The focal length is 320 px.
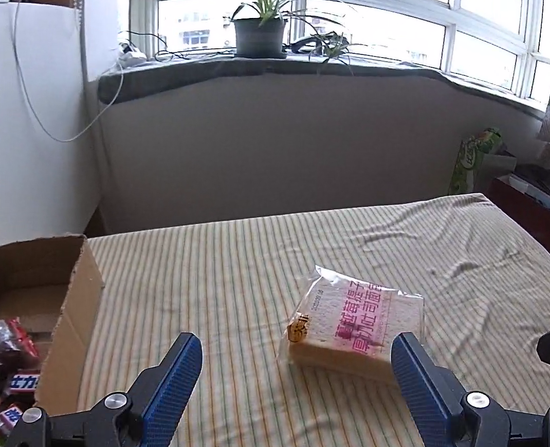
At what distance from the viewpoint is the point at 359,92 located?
756 mm

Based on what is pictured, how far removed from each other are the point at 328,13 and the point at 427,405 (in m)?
1.638

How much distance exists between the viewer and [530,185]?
2.573 feet

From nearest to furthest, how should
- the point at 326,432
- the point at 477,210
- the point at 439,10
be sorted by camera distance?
1. the point at 326,432
2. the point at 477,210
3. the point at 439,10

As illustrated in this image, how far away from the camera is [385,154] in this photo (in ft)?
2.840

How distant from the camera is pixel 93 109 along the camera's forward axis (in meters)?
0.656

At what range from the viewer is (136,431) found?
0.203 feet

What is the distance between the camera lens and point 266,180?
0.842m

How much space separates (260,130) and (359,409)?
0.687 meters

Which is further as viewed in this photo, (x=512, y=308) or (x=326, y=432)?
(x=512, y=308)

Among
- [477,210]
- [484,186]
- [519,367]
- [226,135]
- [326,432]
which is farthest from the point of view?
[484,186]

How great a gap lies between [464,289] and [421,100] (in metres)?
0.679

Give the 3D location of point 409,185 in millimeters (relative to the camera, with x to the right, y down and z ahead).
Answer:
(425, -127, 941)

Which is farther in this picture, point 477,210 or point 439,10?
point 439,10

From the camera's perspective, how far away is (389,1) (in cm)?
124.7

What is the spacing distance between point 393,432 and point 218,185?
0.731m

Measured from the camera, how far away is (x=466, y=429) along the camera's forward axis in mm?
55

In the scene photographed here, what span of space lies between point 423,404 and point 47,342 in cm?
32.0

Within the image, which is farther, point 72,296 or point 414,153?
point 414,153

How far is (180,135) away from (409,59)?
138.1 centimetres

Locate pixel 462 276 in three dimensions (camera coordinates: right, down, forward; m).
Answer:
(0.226, 0.060, 0.332)

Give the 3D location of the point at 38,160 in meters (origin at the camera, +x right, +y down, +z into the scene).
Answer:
(-0.427, -0.124, 0.446)

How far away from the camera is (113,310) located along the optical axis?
11.28 inches
